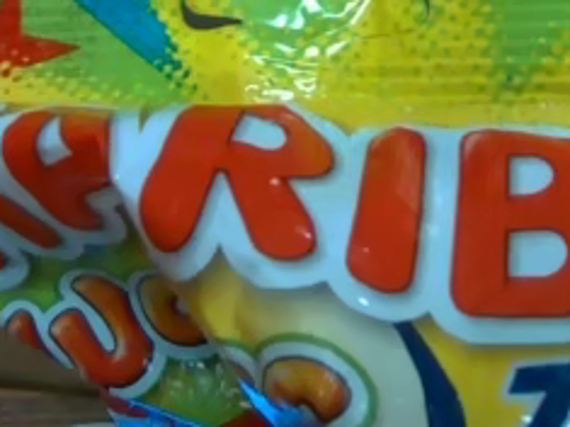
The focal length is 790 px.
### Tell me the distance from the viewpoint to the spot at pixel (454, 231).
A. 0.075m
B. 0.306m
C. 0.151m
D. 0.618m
A. 0.075m

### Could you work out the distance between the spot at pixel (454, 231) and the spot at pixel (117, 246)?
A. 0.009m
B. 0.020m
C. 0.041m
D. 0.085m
C. 0.041m

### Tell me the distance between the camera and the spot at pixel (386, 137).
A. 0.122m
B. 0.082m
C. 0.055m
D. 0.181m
B. 0.082m

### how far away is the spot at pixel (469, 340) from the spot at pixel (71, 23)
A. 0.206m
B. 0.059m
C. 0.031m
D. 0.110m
B. 0.059m

